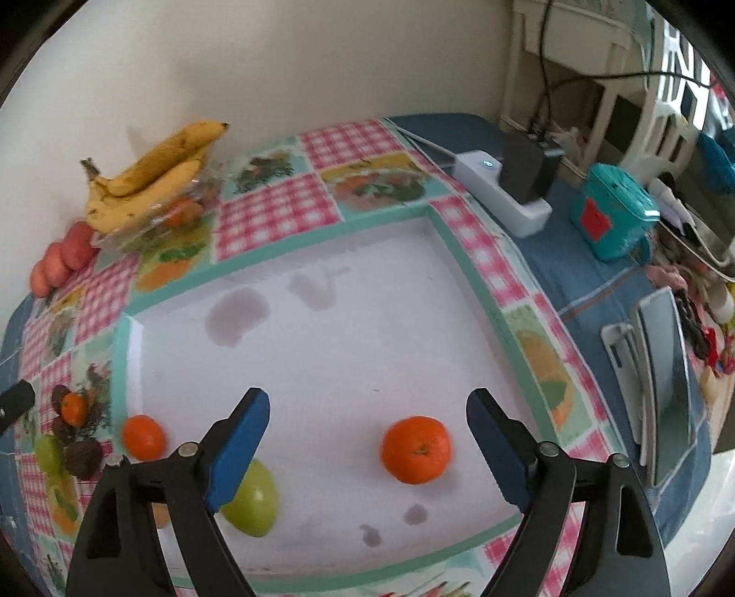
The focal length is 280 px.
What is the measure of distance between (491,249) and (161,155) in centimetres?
37.0

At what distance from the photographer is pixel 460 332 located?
19.1 cm

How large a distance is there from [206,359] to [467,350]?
0.19 metres

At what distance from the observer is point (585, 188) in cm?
22.2

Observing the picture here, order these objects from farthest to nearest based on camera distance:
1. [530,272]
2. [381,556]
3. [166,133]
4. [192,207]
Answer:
1. [166,133]
2. [192,207]
3. [530,272]
4. [381,556]

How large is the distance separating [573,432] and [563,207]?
26.4 centimetres

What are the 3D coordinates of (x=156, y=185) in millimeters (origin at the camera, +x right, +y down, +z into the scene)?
(-235, -131, 234)

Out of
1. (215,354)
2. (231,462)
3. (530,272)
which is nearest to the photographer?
(231,462)

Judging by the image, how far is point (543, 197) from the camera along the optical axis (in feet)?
0.76

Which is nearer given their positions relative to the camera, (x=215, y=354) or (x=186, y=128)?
(x=215, y=354)

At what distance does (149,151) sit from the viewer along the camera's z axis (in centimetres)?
23.0

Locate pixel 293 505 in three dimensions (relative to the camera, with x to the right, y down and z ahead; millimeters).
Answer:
(-46, 127, 137)

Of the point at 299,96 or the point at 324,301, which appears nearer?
the point at 324,301

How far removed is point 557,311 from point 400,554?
217mm

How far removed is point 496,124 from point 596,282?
40.4 cm

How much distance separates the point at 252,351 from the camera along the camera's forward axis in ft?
0.63

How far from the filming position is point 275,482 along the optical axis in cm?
14.4

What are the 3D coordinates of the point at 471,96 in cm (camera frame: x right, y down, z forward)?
(19.0, -37.7, 39.8)

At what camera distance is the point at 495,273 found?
8.64 inches

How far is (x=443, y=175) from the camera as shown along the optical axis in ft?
0.96

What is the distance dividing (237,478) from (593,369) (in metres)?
0.25

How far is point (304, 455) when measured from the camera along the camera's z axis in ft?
0.50
